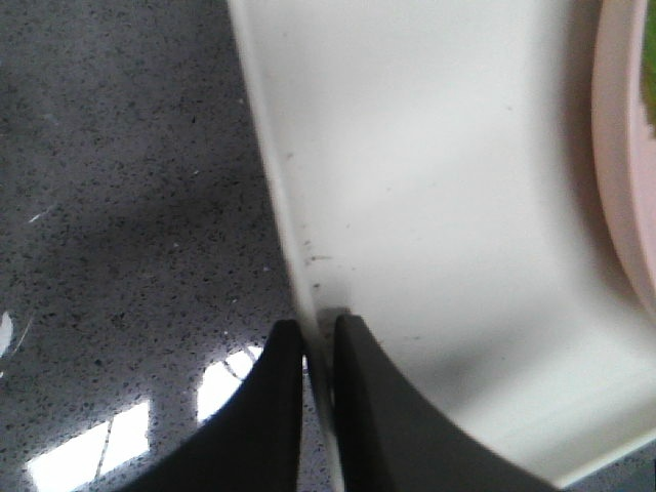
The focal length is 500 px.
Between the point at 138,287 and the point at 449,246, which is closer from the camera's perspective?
the point at 449,246

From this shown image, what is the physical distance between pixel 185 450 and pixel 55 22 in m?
0.248

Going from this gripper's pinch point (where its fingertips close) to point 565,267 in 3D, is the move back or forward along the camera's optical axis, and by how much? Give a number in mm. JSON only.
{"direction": "forward", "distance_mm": 26}

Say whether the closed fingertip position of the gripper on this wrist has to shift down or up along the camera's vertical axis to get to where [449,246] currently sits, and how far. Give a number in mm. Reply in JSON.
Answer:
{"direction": "up", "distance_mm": 24}

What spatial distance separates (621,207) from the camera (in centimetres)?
13.9

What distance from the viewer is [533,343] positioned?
146mm

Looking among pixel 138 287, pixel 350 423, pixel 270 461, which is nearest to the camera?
pixel 270 461

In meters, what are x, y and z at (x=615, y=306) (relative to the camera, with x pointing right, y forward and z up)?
(0.088, 0.153, -0.024)

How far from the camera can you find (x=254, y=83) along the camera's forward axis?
12.3cm

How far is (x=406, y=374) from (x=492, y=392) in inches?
1.08

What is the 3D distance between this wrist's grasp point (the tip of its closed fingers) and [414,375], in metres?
0.032

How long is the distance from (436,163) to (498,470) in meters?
0.084

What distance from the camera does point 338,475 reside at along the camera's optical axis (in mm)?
102

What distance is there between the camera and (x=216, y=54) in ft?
0.851

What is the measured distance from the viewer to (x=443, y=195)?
0.439ft

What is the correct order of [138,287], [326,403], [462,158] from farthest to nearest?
[138,287] → [462,158] → [326,403]

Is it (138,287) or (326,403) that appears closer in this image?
(326,403)

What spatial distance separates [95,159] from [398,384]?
0.211 metres

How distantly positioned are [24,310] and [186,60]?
14.2cm

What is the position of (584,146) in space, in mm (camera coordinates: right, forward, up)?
(75, 145, 22)

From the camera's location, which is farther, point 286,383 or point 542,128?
point 542,128

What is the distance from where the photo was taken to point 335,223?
12.7 cm

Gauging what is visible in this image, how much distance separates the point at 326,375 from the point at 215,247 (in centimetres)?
15.0

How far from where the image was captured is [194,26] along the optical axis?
0.258m

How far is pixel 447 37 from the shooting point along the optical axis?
0.130 meters

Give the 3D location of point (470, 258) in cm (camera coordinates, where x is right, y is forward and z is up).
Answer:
(4.1, 13.8, -0.9)

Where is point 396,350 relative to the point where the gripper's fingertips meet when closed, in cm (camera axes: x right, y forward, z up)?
(2.0, 1.4, -0.3)
